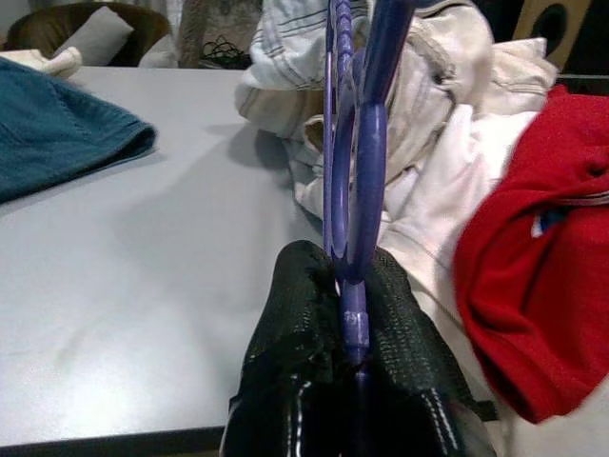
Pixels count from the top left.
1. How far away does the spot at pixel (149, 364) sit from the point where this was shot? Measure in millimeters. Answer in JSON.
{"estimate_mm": 175}
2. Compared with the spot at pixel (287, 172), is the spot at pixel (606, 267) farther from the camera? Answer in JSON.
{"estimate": false}
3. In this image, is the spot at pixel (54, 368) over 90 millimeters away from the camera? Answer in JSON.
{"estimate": true}
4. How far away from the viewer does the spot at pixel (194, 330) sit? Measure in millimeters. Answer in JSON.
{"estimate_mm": 192}
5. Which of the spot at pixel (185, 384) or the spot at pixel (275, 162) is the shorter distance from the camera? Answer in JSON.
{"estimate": "spot at pixel (185, 384)"}
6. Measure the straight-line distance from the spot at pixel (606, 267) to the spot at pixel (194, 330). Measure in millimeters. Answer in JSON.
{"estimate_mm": 186}
